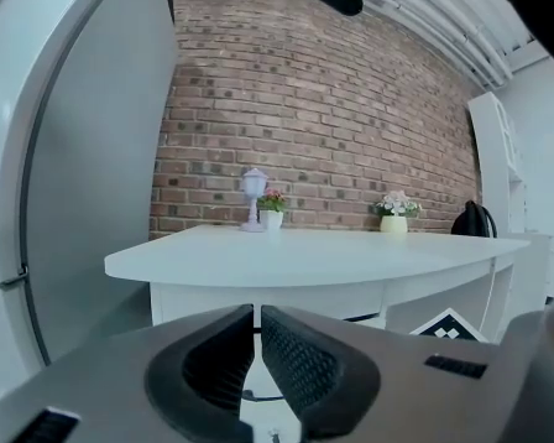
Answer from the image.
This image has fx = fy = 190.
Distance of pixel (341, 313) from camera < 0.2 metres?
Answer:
no
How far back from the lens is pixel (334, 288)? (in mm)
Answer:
around 231 millimetres
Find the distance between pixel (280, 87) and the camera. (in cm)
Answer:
around 77.6 centimetres
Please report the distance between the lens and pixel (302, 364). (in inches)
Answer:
around 2.8 inches
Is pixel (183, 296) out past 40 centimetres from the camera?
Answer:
no
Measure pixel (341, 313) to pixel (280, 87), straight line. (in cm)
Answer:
around 93.5 centimetres
